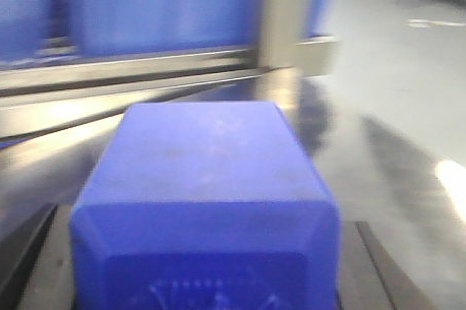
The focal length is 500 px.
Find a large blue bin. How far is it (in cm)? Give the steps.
Position in the image: (205, 210)
Edges: (73, 246), (336, 251)
Span in the image = √((336 − 73)² + (251 − 246)²) = 263 px
Real span ≈ 4.2 cm
Depth = focal length × real span / span in the image = 500 × 4.2 / 263 = 8.0 cm
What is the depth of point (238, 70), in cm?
80.3
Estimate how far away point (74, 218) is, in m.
0.082
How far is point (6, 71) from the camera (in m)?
0.597
